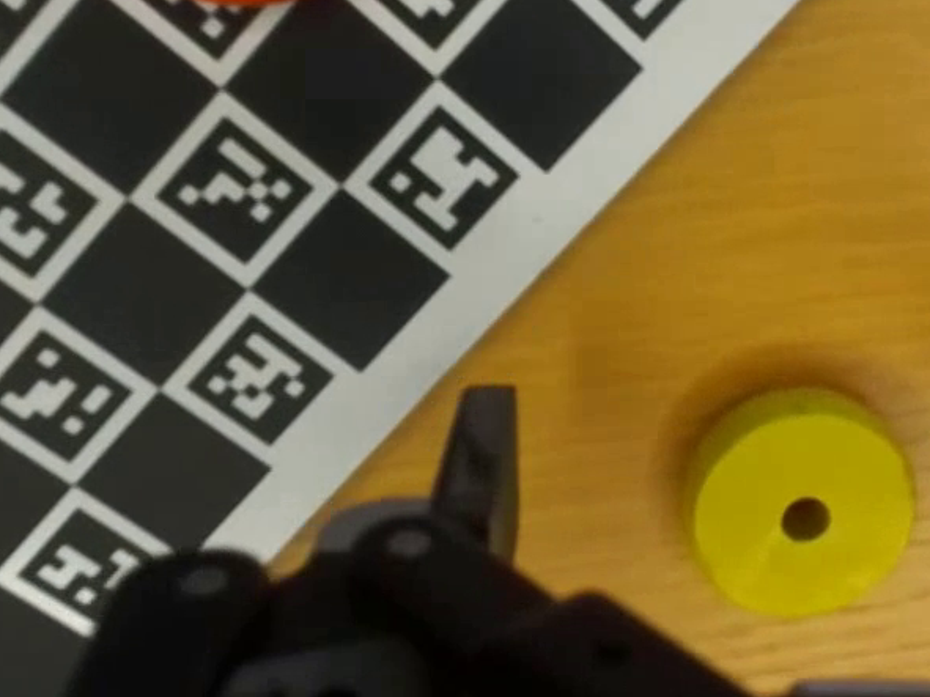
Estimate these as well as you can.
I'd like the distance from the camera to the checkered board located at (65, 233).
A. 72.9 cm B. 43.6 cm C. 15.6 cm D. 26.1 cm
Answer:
C. 15.6 cm
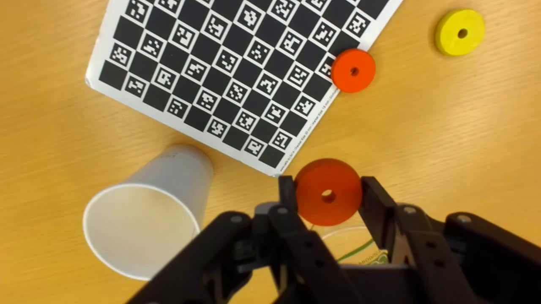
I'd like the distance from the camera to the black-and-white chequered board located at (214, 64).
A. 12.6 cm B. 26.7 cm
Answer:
B. 26.7 cm
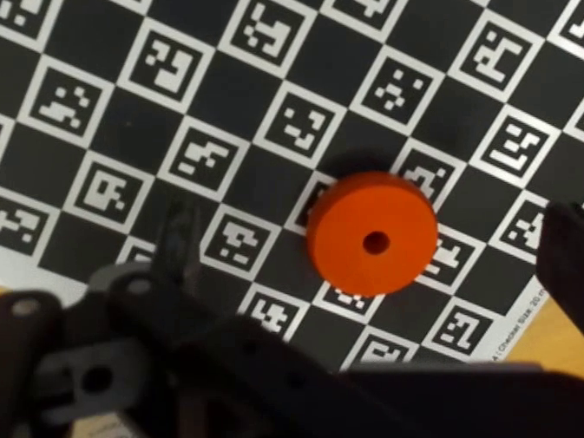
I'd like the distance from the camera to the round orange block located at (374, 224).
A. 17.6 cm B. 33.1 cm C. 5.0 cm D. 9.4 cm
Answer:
A. 17.6 cm
